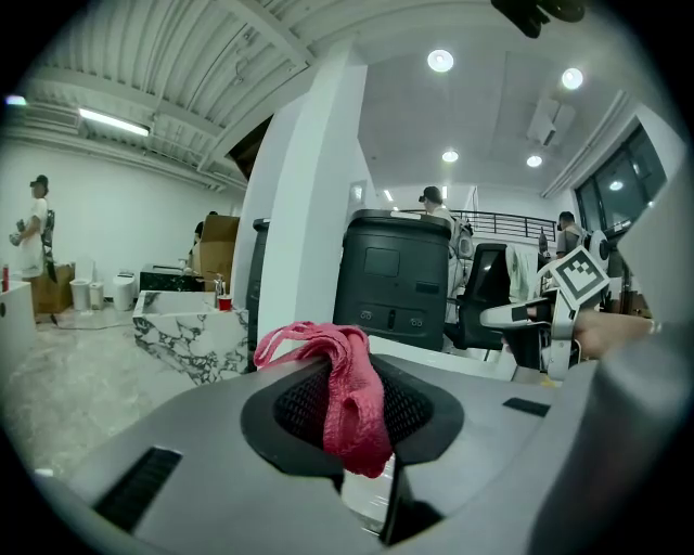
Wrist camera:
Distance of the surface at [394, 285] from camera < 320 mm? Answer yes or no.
No
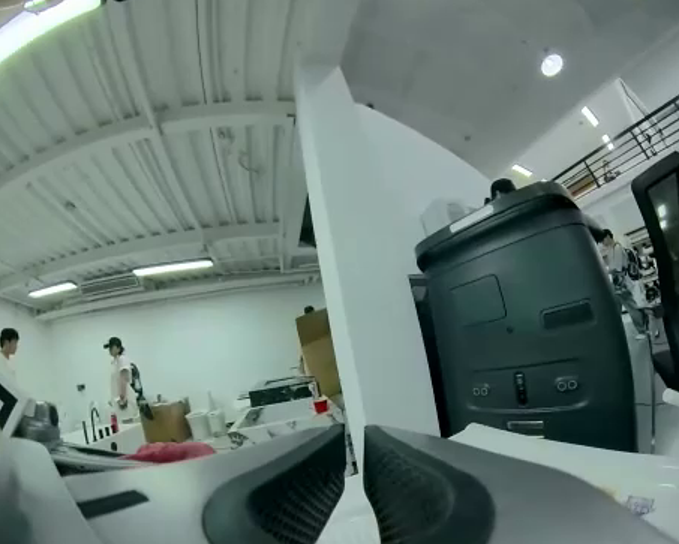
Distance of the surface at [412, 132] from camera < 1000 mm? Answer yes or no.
No
